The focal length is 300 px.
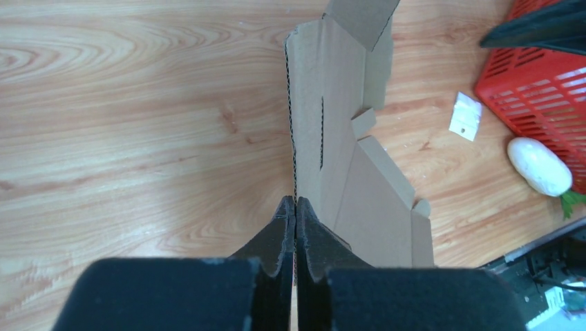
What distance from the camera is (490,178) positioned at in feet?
1.580

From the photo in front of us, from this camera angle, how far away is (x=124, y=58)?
0.302 m

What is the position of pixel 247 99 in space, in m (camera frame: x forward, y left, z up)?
(0.346, 0.059, 0.079)

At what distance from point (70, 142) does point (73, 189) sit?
0.046 m

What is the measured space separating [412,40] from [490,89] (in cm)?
13.8

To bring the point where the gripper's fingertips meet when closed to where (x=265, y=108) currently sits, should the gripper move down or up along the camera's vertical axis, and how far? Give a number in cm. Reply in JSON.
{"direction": "up", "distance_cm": 8.8}

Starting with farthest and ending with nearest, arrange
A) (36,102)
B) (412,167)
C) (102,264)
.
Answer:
(412,167)
(36,102)
(102,264)

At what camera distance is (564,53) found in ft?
1.140

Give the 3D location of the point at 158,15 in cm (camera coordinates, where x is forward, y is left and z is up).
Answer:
(31.6, 14.9, 16.3)

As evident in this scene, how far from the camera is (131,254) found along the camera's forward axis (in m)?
0.294

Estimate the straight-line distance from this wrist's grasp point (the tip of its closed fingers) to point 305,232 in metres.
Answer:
0.051

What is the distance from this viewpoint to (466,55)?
0.479 m

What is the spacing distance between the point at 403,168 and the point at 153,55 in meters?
0.341

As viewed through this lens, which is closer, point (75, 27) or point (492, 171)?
point (75, 27)

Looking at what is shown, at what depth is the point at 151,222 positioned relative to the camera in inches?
11.91

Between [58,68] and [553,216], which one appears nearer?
[58,68]

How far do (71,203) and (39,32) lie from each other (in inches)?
6.45

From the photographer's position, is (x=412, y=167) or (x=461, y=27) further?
(x=461, y=27)

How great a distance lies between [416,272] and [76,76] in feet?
1.166

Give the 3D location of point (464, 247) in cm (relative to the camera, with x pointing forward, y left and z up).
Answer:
(45.2, -25.3, -12.1)

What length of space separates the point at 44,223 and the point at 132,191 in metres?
0.076

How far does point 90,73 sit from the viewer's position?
0.954 feet

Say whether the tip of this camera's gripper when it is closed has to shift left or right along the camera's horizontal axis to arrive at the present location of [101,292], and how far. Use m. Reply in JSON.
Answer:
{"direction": "left", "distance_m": 0.019}

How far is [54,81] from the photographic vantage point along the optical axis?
28.0 centimetres

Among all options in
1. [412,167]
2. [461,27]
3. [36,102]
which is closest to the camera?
[36,102]

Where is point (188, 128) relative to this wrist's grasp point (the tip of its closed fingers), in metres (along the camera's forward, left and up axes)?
(0.171, 0.117, 0.060)

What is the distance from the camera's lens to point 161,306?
3.0 cm
